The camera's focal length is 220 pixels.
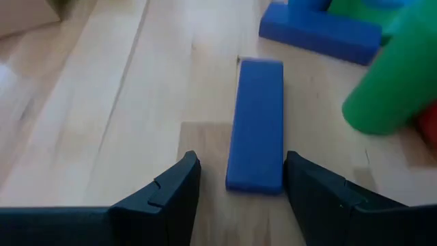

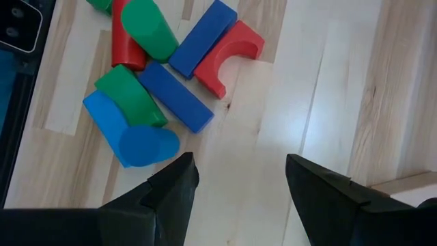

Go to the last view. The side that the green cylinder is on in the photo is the left.
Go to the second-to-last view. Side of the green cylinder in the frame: right.
